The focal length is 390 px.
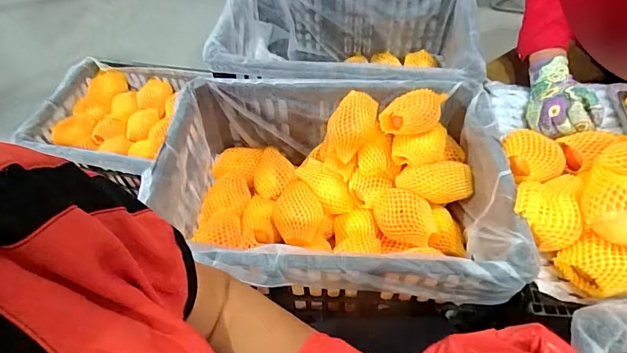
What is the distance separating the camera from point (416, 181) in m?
0.642

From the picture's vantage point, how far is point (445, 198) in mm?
656

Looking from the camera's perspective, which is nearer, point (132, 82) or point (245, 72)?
point (245, 72)

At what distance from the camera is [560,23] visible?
723 millimetres

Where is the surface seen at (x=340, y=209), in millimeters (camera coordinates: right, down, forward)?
(49, 59, 699)

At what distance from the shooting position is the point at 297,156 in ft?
2.674

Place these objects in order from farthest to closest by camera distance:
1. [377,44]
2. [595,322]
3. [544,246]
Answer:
[377,44], [544,246], [595,322]

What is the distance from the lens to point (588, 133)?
59.4 centimetres

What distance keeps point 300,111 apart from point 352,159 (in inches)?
5.30

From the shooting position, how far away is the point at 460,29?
3.175ft

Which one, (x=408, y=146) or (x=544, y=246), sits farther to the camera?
(x=408, y=146)

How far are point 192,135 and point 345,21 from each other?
1.986 ft

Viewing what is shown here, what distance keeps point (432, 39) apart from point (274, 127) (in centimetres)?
58.1

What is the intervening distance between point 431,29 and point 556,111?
51.7cm

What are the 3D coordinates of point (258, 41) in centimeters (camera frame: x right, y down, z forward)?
(-14.2, -35.2, 101.8)

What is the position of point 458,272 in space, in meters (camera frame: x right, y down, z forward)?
(0.169, 0.111, 0.456)

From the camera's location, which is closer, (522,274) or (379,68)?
(522,274)

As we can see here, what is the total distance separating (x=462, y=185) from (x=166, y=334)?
0.505m

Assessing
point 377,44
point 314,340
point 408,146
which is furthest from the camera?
point 377,44

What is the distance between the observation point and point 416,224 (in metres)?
0.609

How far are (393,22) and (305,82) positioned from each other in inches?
19.18

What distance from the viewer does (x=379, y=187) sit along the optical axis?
2.230 ft

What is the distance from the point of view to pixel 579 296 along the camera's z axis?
1.541ft
